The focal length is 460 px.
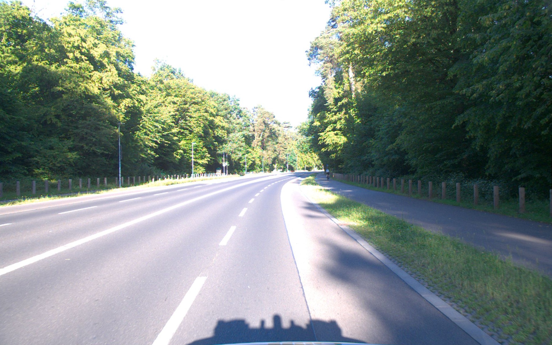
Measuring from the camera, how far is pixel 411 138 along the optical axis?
24355 mm

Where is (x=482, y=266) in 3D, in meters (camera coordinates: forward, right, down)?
(7.09, 3.08, 1.40)

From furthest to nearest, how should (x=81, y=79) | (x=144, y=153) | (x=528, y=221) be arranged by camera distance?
(x=144, y=153)
(x=81, y=79)
(x=528, y=221)

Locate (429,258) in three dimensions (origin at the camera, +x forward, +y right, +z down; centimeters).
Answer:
(809, 259, 147)

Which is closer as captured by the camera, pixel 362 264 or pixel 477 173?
pixel 362 264

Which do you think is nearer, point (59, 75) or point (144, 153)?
point (59, 75)

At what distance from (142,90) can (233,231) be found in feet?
134

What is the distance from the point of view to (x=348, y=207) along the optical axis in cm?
1821

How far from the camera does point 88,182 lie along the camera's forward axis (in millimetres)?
37827

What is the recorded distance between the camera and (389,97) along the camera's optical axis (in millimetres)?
26422

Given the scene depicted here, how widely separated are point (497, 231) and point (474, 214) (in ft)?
13.1

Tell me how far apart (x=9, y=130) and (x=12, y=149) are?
128cm

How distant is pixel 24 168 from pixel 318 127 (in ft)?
171

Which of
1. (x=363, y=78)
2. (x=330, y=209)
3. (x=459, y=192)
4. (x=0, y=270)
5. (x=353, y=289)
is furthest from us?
(x=363, y=78)

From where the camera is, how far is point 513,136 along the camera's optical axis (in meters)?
16.9

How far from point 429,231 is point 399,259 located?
3.11m

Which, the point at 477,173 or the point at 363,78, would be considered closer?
the point at 477,173

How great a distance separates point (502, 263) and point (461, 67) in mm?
11967

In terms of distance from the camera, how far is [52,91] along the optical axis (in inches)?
1541

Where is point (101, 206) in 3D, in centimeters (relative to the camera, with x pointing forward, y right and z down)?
(1875, -725, 143)

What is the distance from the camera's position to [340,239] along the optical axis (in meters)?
10.6

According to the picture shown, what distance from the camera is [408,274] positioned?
7.23 metres

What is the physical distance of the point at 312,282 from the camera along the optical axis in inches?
255
